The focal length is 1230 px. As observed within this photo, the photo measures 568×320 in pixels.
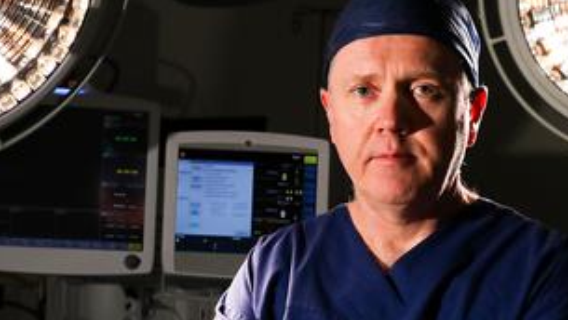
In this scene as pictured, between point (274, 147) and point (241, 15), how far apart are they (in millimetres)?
1351

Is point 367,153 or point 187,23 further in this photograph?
point 187,23

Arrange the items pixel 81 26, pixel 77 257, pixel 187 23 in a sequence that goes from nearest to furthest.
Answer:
pixel 81 26 → pixel 77 257 → pixel 187 23

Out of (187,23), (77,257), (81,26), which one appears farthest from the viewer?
(187,23)

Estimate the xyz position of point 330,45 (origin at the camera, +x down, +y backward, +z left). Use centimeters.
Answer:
(-14, -153, -6)

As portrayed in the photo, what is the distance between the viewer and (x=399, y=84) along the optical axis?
1.42 m

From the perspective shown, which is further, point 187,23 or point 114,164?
point 187,23

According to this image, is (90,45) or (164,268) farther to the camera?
(164,268)

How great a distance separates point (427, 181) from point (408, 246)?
0.14m

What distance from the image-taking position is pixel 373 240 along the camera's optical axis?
1545 millimetres

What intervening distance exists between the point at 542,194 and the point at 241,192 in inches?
86.5

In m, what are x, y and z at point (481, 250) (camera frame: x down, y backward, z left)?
(0.11, -1.49, -0.24)

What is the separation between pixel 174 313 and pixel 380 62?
159cm

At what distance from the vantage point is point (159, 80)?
4057 millimetres

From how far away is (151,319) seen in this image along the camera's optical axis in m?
2.96

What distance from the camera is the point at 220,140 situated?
9.68 ft

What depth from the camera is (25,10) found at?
1.34 m

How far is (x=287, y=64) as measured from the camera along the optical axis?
4395 millimetres

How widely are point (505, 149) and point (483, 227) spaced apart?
346 cm

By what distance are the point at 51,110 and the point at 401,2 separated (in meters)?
0.43

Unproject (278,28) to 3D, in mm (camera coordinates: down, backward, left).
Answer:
(-467, -4364, 20)

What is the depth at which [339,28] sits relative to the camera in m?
1.51

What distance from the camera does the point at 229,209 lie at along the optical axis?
2.95m
